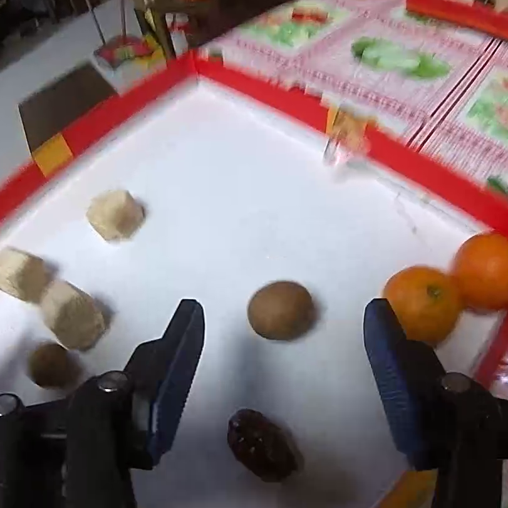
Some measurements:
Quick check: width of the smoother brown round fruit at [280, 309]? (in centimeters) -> About 2.5cm.
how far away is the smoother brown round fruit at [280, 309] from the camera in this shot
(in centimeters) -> About 13.4cm.
